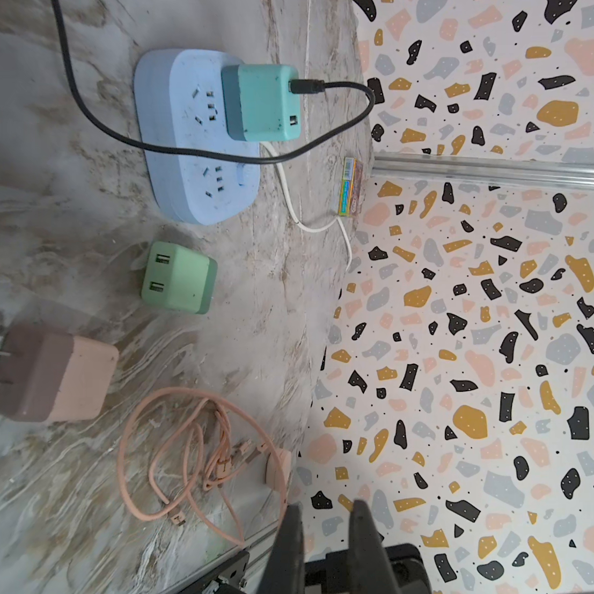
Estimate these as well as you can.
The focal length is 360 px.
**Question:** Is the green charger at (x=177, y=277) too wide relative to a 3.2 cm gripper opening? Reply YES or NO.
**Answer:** YES

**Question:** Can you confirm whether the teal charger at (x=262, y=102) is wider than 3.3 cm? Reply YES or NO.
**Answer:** YES

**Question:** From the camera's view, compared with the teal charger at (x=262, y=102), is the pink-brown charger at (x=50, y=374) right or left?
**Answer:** Left

